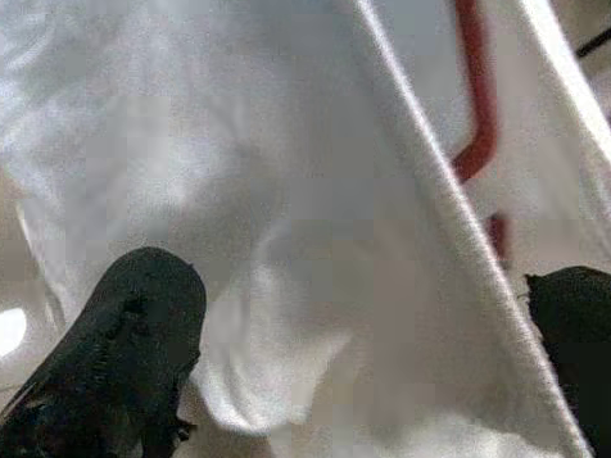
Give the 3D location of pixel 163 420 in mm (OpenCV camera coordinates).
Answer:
(-20, 27, 74)

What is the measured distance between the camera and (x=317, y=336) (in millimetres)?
156

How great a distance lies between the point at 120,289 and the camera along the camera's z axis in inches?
3.29

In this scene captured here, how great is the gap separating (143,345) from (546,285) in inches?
2.78

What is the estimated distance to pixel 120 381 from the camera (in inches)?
2.66

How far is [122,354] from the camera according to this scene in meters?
0.07

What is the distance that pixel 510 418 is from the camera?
0.10 metres

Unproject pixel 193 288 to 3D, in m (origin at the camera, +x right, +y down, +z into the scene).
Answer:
(-0.021, 0.011, 0.101)

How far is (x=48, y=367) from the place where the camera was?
6.8cm

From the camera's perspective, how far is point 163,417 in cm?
7.4

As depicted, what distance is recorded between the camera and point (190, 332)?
0.09 metres

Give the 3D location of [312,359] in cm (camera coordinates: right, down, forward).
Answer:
(0.2, 4.1, 16.0)

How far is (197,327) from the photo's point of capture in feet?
0.32
